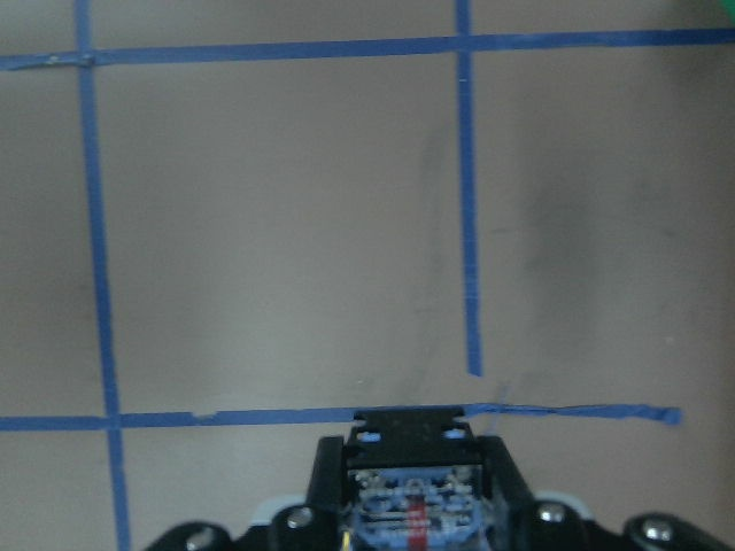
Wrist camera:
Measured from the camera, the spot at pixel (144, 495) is 36 cm away.
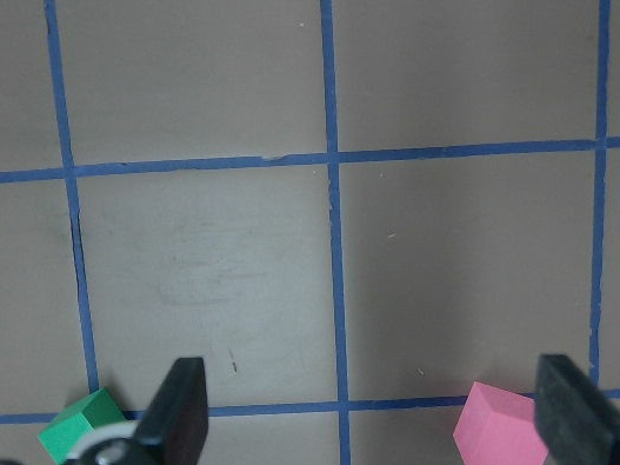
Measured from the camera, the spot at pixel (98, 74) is 48 cm away.
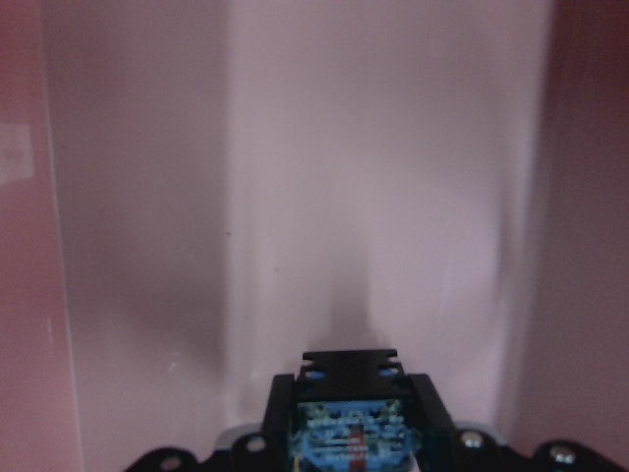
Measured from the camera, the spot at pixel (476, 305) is 15 cm away.
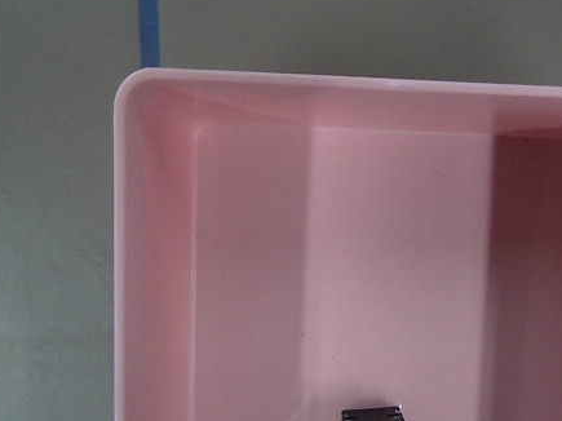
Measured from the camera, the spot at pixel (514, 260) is 31 cm away.
